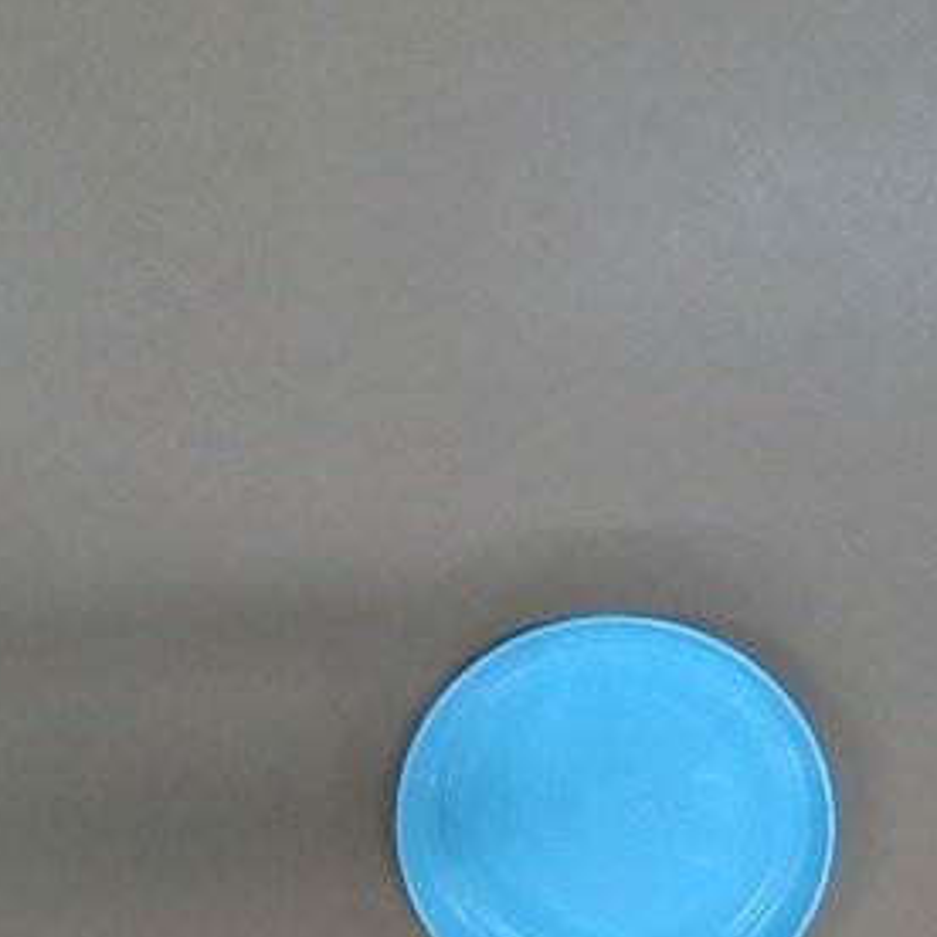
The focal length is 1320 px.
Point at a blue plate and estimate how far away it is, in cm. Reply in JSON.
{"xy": [619, 792], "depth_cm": 61.1}
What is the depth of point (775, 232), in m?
0.560
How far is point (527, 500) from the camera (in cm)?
58.9
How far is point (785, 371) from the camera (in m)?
0.572
